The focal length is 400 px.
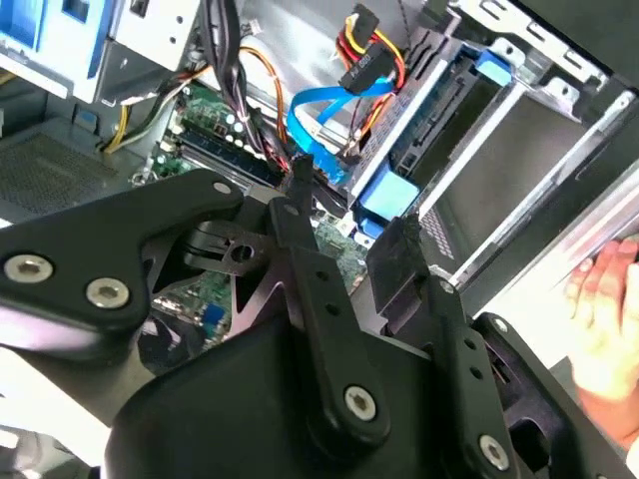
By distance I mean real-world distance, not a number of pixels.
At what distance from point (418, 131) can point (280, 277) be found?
155 millimetres

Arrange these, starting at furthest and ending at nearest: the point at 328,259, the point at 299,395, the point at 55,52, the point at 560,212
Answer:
1. the point at 560,212
2. the point at 55,52
3. the point at 328,259
4. the point at 299,395

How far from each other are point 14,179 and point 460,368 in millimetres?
327

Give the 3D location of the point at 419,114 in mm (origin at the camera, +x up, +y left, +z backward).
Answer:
(67, -56, -216)

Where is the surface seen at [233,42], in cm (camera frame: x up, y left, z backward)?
(11.1, 4.8, -22.3)

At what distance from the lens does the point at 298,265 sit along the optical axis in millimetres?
87

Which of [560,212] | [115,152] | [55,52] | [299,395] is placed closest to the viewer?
[299,395]

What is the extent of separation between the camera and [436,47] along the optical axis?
0.233 metres

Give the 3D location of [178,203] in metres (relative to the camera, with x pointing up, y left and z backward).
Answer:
(0.008, 0.032, -0.091)

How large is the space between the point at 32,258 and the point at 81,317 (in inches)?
0.55

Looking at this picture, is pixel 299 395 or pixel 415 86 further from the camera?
pixel 415 86

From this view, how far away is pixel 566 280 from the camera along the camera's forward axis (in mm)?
435

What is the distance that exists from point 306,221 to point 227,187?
2.4cm

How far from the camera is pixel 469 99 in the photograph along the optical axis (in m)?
0.203

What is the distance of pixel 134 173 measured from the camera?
36.3 centimetres

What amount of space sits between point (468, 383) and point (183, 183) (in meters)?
0.079

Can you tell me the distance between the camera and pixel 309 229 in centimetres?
11.0

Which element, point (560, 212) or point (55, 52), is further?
point (560, 212)

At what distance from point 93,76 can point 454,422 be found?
0.219 metres

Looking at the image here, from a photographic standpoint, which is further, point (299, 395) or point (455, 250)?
point (455, 250)

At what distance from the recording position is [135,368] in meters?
0.067

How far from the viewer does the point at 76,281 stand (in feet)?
0.207

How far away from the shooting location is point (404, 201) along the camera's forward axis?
228 mm
